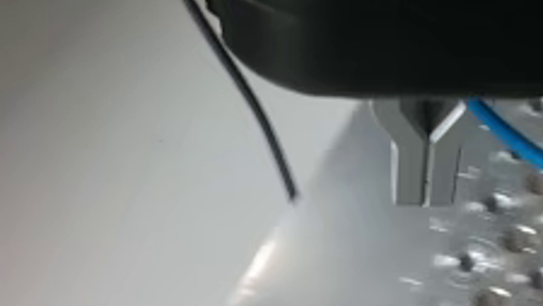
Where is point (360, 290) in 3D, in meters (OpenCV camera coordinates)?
(0.024, 0.038, 0.200)

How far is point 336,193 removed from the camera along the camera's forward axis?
0.745 feet

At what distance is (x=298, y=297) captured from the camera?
0.207 meters

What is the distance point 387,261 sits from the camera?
20.3 centimetres

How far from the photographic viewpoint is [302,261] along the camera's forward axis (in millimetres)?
215

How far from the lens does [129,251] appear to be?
2.584ft

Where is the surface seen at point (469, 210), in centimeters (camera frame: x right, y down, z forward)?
(5.6, 1.7, 20.3)

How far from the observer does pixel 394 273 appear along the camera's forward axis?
7.85 inches

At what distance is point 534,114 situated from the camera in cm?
21.6

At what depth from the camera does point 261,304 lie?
0.211m

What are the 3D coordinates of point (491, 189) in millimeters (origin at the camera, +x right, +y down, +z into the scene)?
(63, 10, 205)

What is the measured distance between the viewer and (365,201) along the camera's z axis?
220mm
